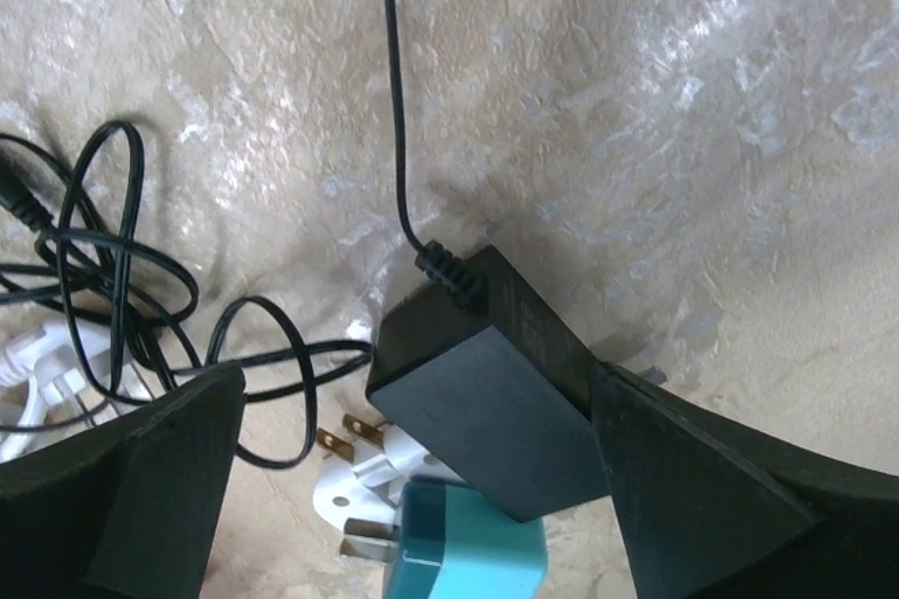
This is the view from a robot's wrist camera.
| distance, fingertips to the black plug adapter @ [479, 376] | 16 mm |
